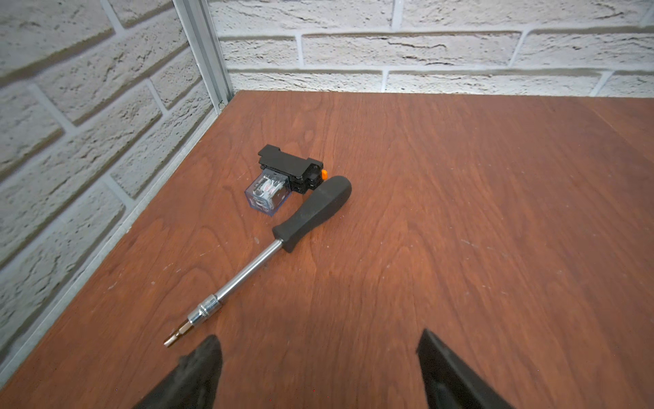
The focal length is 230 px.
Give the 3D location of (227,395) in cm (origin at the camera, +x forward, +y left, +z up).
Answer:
(14.1, 5.9, -10.8)

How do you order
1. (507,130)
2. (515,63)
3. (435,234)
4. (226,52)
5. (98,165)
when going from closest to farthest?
(435,234)
(98,165)
(507,130)
(515,63)
(226,52)

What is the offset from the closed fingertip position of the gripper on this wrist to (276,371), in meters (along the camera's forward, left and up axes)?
(0.052, 0.029, -0.048)

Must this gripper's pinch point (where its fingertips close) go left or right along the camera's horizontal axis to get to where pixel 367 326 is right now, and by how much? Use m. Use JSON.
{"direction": "right", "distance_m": 0.032}

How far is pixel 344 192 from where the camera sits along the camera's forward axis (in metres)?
0.22

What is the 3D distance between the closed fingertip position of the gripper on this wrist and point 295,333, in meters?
0.07

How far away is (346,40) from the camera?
1.190 feet

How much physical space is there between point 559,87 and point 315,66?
39.5cm

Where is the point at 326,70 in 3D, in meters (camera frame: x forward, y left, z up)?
(0.397, -0.008, 0.226)

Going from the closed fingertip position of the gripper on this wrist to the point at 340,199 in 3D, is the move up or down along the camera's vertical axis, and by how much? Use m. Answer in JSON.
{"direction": "up", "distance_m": 0.059}

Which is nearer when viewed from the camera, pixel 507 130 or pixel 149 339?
pixel 149 339

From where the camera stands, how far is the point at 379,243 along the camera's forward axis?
0.20m

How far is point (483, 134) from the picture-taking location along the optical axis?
29.5cm

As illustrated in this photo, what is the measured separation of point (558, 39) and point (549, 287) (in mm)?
361

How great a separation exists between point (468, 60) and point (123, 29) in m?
0.47

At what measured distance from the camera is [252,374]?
147mm

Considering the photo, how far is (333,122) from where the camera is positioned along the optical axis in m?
0.33

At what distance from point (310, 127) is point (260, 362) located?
271 millimetres

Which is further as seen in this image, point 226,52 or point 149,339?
point 226,52

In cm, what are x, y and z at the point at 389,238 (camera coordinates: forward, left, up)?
(20.4, -6.0, -2.5)

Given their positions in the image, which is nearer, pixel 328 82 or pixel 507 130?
pixel 507 130

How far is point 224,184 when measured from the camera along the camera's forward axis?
0.27 meters

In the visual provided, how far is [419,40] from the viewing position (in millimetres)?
347

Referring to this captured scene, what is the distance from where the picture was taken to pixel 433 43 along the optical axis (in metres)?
0.35

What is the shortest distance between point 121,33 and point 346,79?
30.7 centimetres

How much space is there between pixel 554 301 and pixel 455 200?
10.0 cm

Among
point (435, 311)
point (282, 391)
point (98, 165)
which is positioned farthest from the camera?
point (98, 165)
